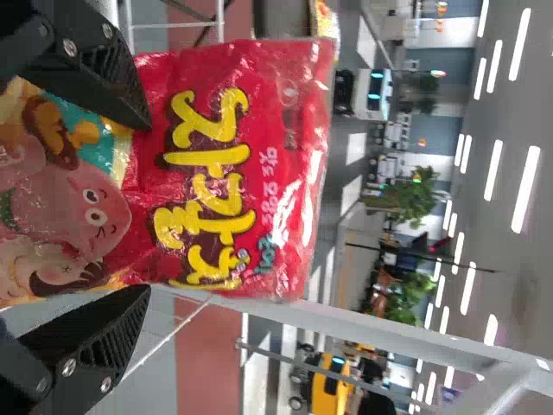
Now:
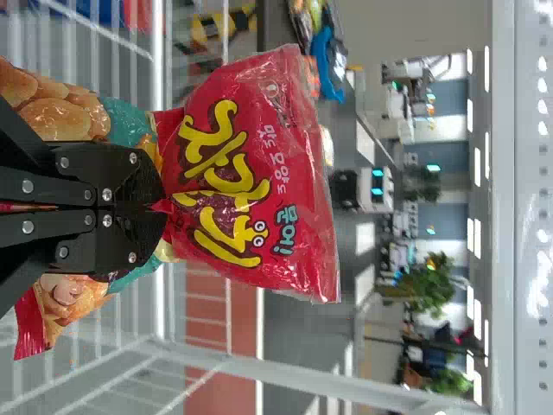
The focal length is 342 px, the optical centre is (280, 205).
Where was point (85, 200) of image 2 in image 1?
moved
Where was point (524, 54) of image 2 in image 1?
out of view
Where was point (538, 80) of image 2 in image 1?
out of view
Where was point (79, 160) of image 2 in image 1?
moved
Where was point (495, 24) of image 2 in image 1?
out of view
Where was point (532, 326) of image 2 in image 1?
out of view
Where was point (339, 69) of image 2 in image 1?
out of view
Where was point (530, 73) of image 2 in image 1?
out of view
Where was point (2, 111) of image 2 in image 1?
moved
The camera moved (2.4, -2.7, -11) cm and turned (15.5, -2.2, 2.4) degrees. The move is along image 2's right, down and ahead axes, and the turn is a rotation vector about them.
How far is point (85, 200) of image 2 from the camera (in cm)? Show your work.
Match in image 1: it moved, so can't triangulate
Depth: about 12.0 cm
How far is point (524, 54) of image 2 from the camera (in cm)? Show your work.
Match in image 1: out of view, so can't triangulate
Depth: about 25.5 cm
